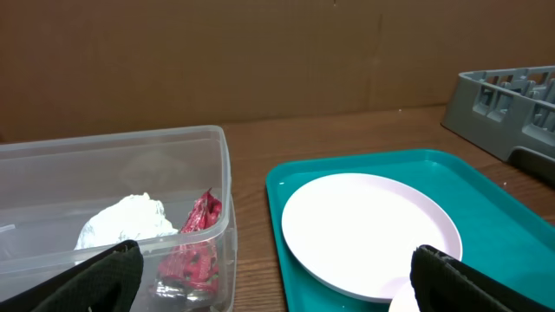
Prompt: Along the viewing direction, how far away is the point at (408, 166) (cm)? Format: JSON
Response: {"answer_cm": 43.9}

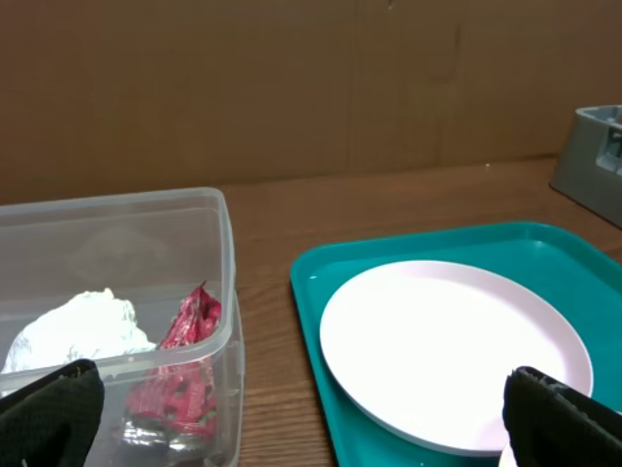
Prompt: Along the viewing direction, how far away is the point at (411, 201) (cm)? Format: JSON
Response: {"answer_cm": 55.1}

